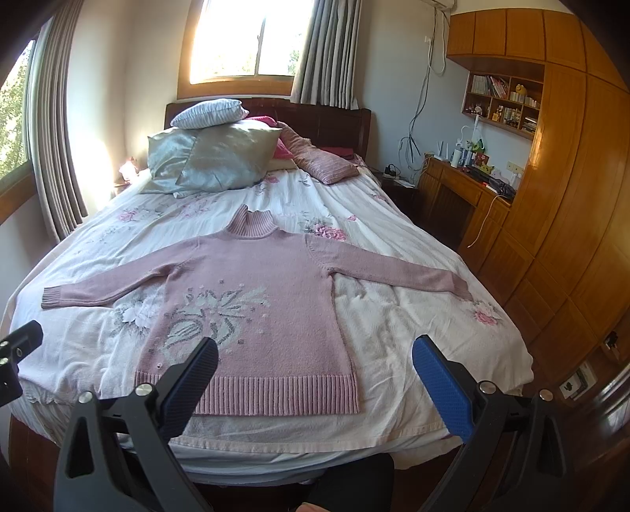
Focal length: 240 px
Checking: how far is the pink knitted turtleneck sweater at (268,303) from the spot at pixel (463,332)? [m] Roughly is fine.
0.5
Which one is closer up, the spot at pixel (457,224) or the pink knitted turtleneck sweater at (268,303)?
pink knitted turtleneck sweater at (268,303)
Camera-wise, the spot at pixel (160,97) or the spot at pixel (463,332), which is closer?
spot at pixel (463,332)
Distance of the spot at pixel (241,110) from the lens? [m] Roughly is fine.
1.0
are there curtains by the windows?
yes, there are grey curtains hanging beside the windows.
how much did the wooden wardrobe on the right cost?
i can't tell what the wardrobe cost from a photo.
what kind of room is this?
a bedroom
